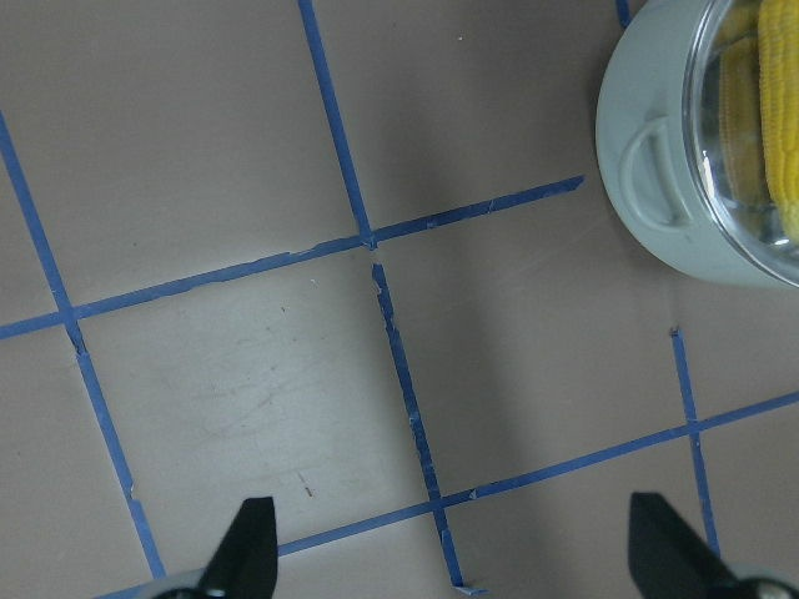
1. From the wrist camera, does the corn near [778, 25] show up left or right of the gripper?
Right.
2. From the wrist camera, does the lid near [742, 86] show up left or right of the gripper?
Right.
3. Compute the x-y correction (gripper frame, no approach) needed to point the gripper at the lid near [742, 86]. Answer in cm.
24.2 cm to the right, then 18.8 cm up.
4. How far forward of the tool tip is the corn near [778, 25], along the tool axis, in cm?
25.8 cm.
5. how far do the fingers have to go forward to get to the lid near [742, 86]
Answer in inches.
11.9 in.
